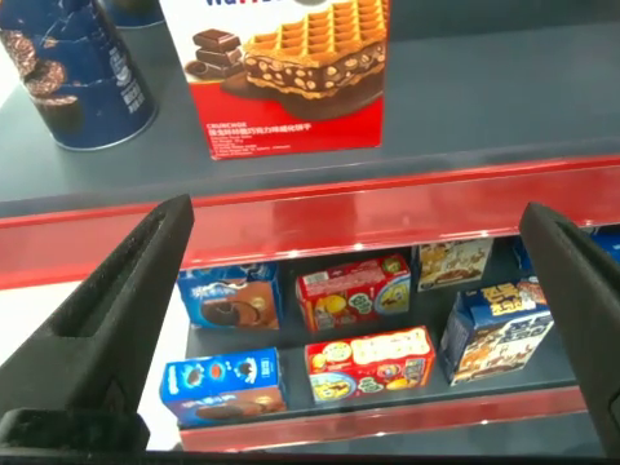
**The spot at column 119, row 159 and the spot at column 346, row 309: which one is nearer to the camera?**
The spot at column 119, row 159.

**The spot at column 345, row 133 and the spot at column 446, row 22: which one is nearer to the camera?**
The spot at column 345, row 133.

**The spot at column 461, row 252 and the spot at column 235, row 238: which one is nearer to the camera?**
The spot at column 235, row 238.

